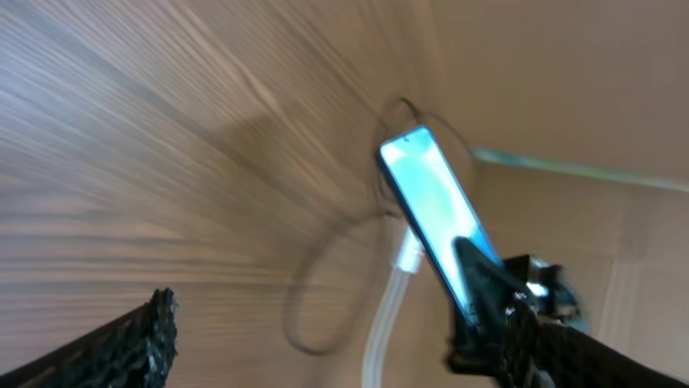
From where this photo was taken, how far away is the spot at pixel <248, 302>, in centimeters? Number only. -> 39.5
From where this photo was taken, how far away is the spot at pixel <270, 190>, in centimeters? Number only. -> 39.0
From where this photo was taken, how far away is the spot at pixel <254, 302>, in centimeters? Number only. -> 40.6
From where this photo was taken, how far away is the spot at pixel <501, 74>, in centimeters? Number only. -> 75.7
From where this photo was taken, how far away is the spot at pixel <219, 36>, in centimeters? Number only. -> 30.0
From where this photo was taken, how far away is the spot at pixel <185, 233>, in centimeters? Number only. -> 31.2
